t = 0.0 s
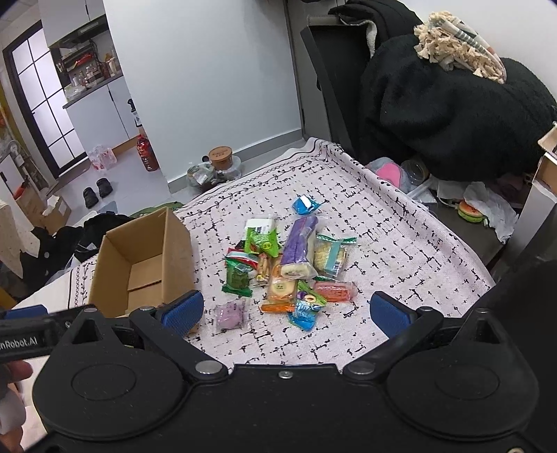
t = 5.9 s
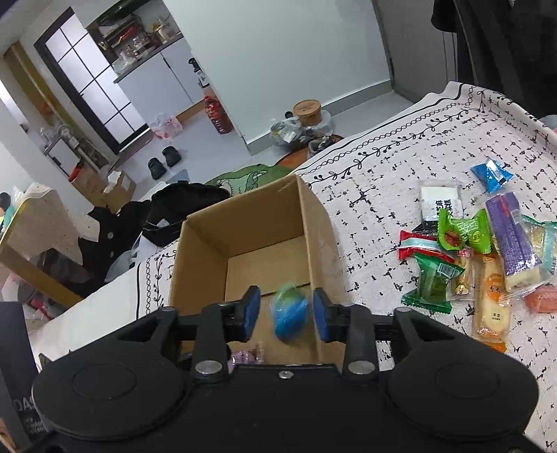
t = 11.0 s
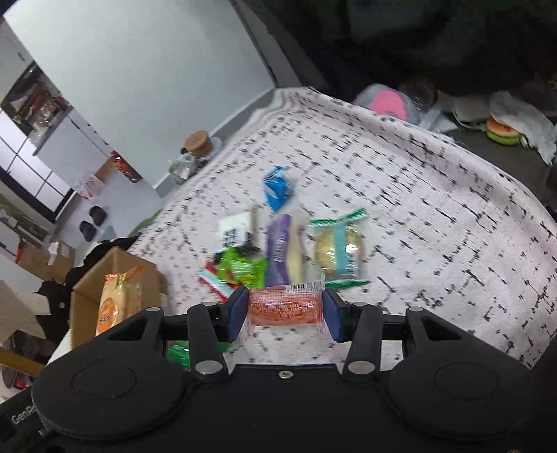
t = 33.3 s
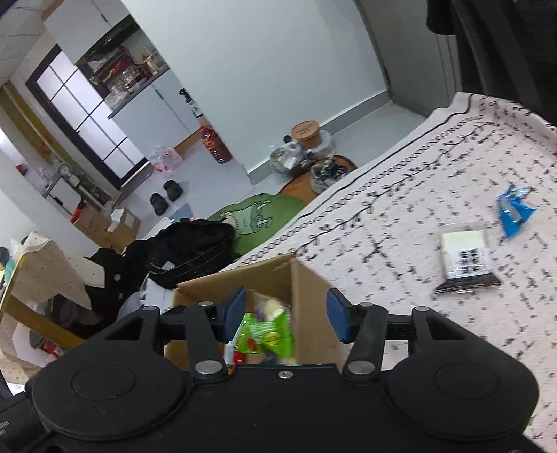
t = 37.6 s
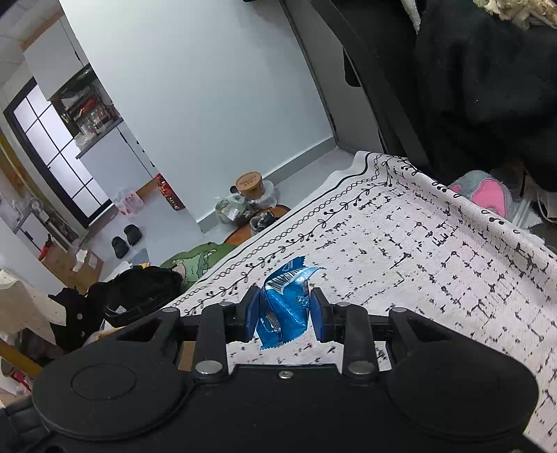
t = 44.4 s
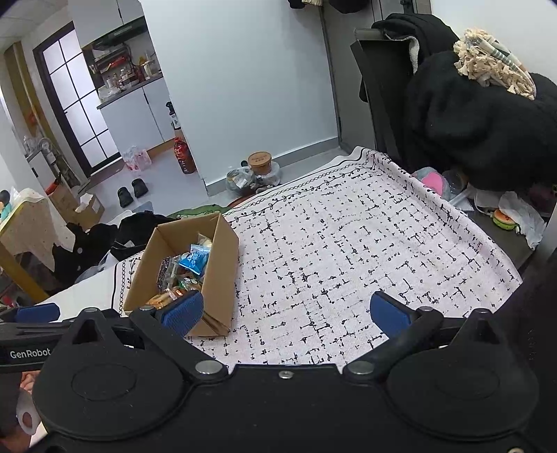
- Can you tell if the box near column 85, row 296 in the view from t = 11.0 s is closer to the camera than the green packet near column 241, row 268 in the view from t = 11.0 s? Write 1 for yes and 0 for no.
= 0
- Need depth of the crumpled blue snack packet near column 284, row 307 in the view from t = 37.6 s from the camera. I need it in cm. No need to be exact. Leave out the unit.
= 13
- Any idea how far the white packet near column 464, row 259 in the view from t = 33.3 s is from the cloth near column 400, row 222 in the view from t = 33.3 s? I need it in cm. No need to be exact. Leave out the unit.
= 10
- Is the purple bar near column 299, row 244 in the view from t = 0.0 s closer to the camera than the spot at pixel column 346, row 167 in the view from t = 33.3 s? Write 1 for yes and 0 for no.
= 1
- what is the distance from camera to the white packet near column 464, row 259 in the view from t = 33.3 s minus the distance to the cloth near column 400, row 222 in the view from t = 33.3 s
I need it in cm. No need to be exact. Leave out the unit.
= -9
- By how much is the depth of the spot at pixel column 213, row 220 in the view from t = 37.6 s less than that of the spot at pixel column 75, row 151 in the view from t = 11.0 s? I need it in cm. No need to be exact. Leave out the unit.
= 35
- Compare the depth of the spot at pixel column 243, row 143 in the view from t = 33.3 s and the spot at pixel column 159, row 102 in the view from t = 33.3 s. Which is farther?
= spot at pixel column 159, row 102 in the view from t = 33.3 s
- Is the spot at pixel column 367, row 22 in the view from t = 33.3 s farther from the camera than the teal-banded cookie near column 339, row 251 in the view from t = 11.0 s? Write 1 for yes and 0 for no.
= 1
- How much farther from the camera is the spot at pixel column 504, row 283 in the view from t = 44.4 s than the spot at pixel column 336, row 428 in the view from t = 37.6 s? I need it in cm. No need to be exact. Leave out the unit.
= 25
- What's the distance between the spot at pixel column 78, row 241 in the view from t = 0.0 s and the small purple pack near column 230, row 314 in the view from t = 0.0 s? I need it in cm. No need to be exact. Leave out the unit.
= 115
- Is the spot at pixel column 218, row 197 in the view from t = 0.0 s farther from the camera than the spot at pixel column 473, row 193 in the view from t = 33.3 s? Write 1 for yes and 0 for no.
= 1
